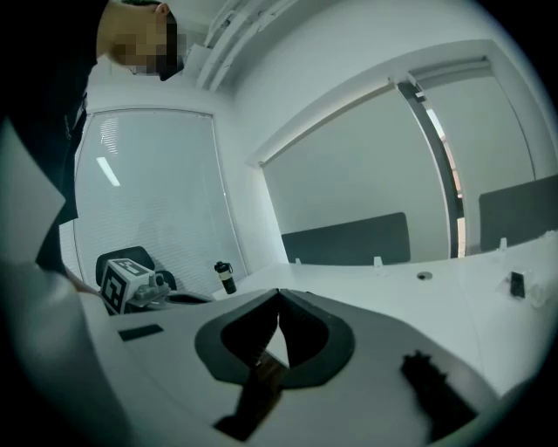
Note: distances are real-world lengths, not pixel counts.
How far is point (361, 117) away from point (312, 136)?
37.0 cm

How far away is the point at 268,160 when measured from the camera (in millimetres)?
1234

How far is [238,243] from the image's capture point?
1.06 m

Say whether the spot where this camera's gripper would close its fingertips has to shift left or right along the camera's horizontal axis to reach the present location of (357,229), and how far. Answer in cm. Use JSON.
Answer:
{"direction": "right", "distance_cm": 39.8}

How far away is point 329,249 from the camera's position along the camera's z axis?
2.419 feet

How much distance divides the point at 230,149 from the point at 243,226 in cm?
77.3

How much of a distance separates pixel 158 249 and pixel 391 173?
4.924 feet

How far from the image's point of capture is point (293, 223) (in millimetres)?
1126

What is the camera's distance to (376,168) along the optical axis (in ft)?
2.08

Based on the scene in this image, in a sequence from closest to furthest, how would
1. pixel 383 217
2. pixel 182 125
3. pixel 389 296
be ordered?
pixel 389 296, pixel 383 217, pixel 182 125

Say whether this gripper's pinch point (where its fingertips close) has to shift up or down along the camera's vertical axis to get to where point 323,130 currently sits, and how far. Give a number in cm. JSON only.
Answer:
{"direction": "up", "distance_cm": 70.3}

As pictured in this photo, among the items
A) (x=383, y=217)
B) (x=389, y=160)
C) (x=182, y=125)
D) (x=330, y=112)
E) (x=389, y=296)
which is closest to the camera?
(x=389, y=296)

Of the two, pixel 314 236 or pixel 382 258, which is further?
pixel 314 236

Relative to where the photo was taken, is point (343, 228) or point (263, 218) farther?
point (263, 218)

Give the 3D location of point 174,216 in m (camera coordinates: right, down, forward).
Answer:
(-0.743, -0.037, 0.788)

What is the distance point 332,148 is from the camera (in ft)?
2.60

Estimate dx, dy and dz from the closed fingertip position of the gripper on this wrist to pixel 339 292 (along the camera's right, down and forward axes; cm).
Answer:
(25.9, 24.5, 38.1)

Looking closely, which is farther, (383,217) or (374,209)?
(374,209)

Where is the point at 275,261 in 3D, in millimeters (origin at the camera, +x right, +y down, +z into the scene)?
(-44, 383, 1223)

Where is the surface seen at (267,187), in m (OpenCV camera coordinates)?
(-0.125, -0.341, 1.291)

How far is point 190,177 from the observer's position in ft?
2.96

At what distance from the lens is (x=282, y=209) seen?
3.904ft

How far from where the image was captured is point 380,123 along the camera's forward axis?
55.3 centimetres

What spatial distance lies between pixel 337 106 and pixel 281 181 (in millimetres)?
744

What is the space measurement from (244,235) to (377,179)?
103.8 cm

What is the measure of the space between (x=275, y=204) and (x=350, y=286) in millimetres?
942

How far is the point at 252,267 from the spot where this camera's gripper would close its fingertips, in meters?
1.05
